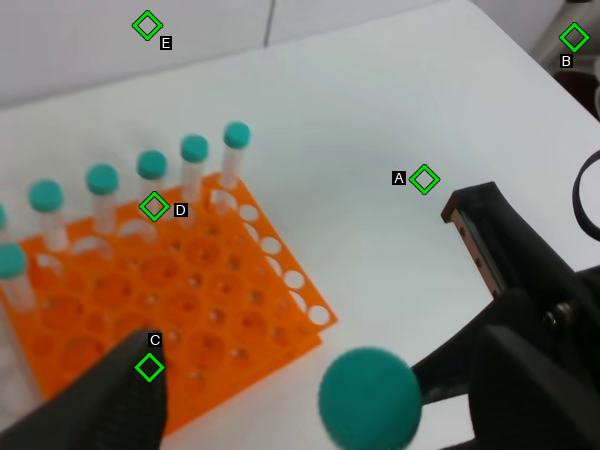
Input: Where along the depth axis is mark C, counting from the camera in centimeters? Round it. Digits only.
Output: 11
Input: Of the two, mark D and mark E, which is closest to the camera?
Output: mark D
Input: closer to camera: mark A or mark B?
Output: mark A
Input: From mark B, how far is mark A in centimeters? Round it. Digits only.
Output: 62
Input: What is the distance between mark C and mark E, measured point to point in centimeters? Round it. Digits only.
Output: 51
